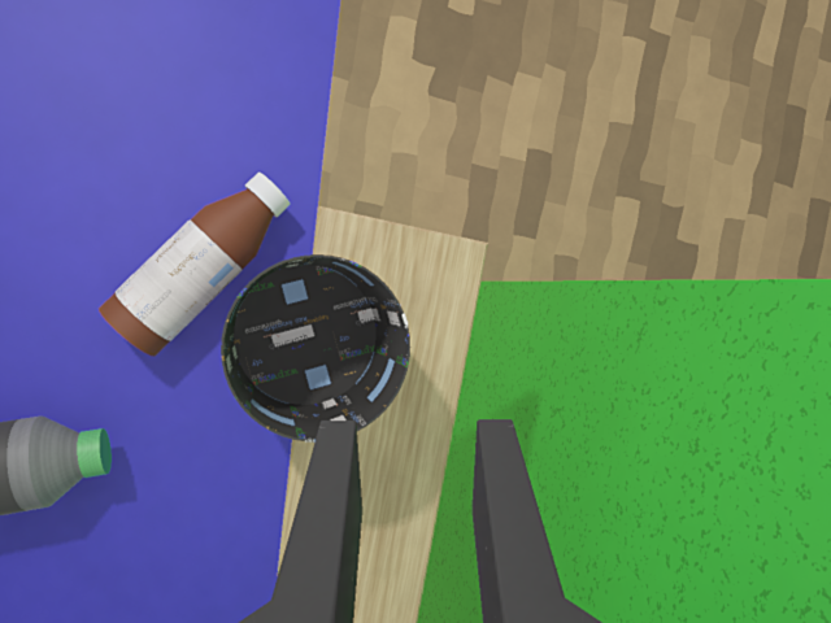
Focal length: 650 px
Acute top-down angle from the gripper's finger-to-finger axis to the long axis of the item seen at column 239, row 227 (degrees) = 45
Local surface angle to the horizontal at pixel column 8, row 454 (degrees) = 26
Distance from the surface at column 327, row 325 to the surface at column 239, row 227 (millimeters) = 100
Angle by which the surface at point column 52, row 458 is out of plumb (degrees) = 53
